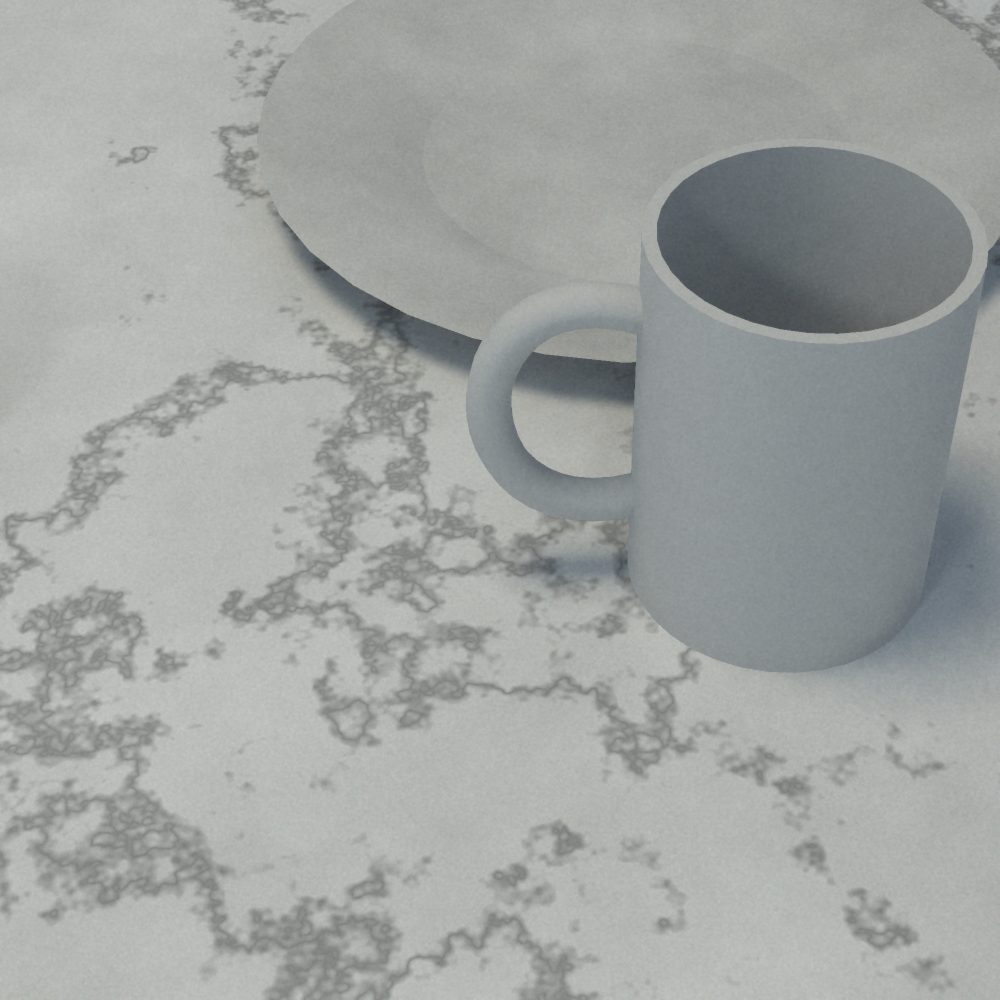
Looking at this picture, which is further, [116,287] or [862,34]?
[862,34]

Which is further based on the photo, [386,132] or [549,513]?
[386,132]

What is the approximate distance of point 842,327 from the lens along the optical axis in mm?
444

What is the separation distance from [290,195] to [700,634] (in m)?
0.19

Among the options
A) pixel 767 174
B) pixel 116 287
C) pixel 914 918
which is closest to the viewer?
pixel 914 918

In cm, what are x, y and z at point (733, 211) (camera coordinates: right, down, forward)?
(5.1, -6.3, 42.3)

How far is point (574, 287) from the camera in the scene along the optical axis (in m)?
0.40

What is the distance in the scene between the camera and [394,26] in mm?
610

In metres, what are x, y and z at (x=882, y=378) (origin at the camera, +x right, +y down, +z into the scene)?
(0.074, -0.023, 0.375)

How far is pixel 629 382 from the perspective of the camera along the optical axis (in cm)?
50.5

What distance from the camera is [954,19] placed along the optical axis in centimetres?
63.3

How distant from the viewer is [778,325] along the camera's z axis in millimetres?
448

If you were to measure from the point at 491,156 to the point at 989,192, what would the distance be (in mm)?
144

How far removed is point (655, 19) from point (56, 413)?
0.801 feet

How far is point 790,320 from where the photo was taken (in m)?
0.45

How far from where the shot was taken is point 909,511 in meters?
0.41

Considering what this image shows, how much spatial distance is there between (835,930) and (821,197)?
156mm
